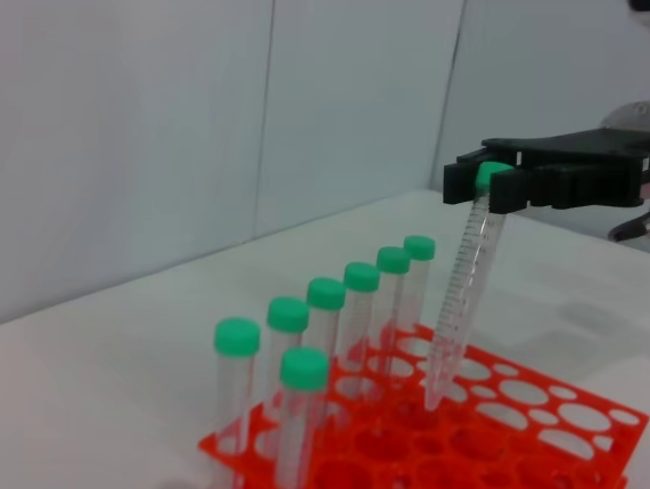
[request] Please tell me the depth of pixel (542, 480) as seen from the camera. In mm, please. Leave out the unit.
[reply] 359
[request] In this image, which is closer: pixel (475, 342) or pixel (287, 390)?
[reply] pixel (287, 390)
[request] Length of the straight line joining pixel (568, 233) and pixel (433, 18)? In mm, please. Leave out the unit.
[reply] 327
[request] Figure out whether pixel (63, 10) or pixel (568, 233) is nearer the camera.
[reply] pixel (63, 10)
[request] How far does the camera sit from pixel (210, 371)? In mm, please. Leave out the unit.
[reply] 498
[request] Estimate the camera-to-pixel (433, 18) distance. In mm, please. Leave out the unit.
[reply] 905
